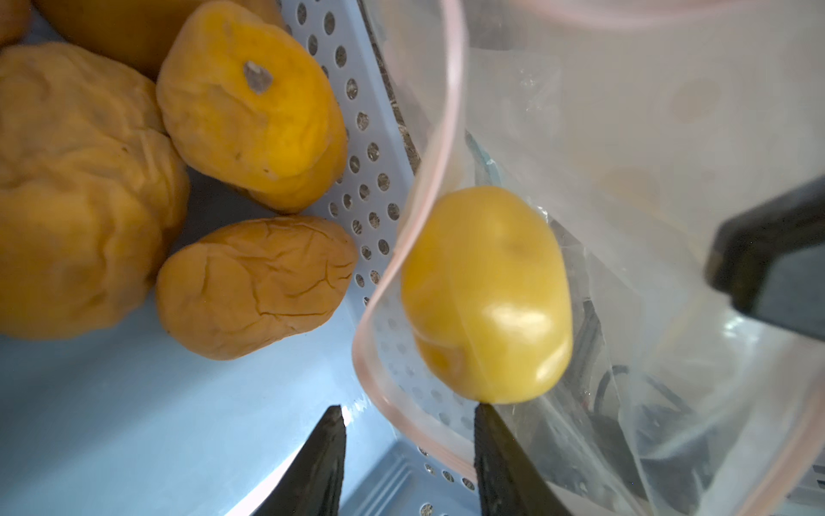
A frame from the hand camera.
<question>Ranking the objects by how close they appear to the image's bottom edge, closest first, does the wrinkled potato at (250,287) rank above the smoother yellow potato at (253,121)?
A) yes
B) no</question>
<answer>A</answer>
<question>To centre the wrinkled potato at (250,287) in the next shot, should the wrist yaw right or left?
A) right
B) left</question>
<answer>B</answer>
